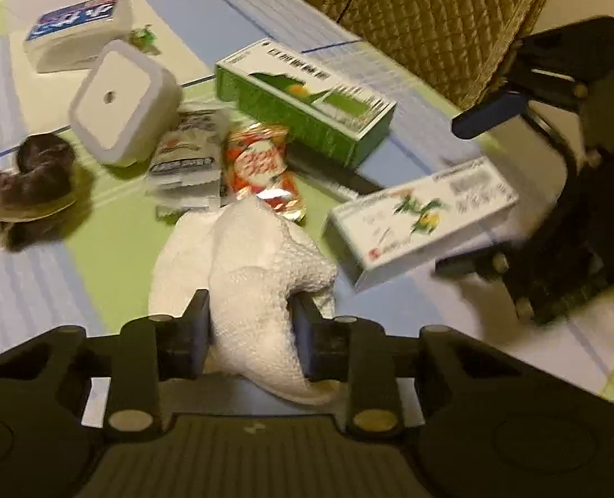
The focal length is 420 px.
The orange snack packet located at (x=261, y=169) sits 23.1cm from the camera.
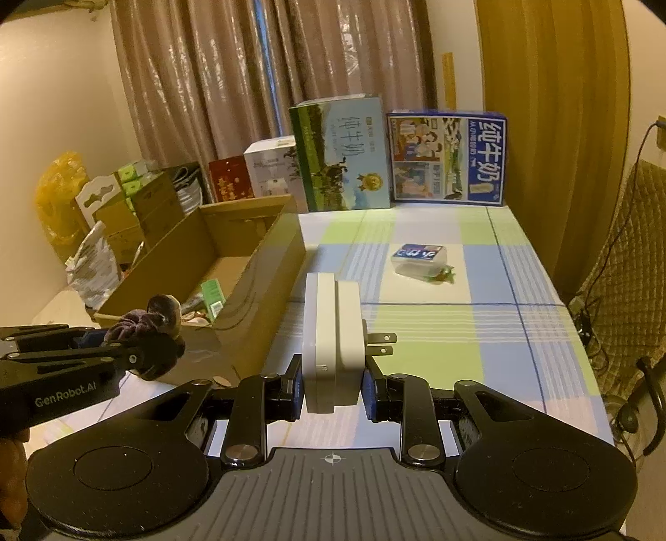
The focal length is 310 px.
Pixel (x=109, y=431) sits 5.4cm from the camera.
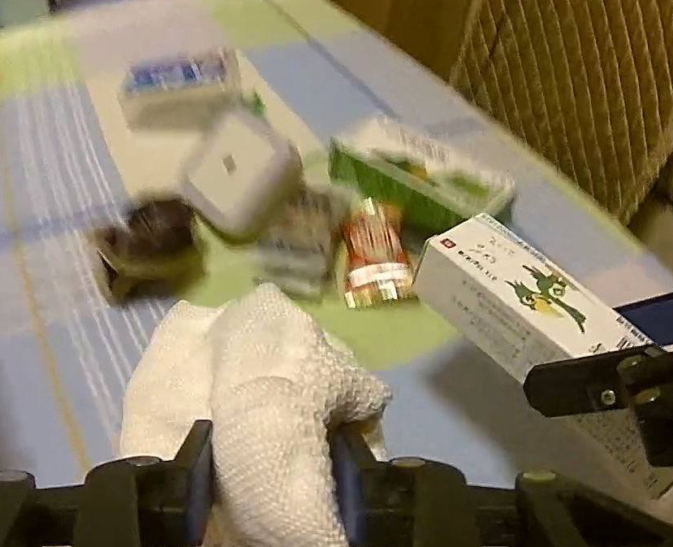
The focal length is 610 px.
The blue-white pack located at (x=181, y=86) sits 40.3cm from the camera.
